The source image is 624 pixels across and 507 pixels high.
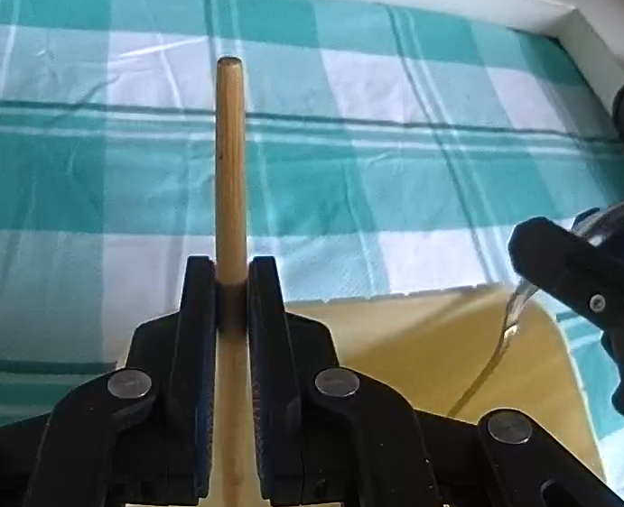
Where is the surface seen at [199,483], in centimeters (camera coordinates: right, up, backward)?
(-1.5, -3.5, -7.7)

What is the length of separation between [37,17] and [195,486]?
1.273 ft

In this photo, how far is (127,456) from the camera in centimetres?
7.5

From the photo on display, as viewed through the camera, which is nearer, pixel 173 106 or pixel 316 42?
pixel 173 106

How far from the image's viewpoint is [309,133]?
384mm

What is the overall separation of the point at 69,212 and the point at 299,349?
0.239 metres

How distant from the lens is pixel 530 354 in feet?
0.666

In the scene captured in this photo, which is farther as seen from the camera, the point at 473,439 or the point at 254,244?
the point at 254,244

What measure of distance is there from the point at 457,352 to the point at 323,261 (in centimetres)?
14.9

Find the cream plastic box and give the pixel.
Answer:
[548, 347]

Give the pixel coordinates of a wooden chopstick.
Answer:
(229, 167)

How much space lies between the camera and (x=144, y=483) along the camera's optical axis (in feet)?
0.240

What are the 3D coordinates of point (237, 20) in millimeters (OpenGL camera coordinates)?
(-57, 185, -415)

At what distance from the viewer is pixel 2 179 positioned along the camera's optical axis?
0.936 feet

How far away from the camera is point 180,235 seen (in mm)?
312

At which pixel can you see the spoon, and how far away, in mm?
(512, 320), 193 mm

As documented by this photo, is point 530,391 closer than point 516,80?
Yes

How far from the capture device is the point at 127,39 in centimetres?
37.0

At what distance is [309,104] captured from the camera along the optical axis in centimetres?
40.0

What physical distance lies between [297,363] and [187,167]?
26.4 centimetres
